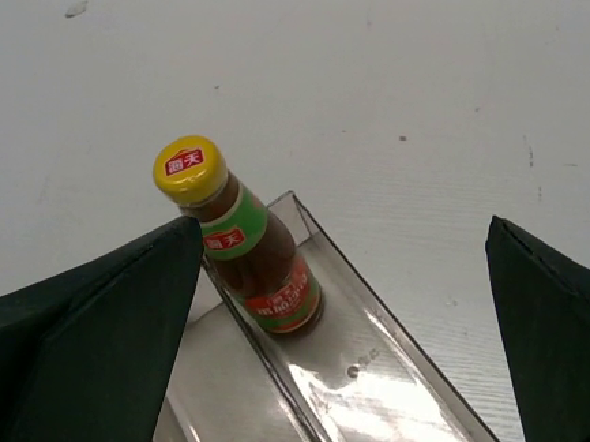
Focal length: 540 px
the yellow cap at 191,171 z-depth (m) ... 0.246
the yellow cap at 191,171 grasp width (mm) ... 32
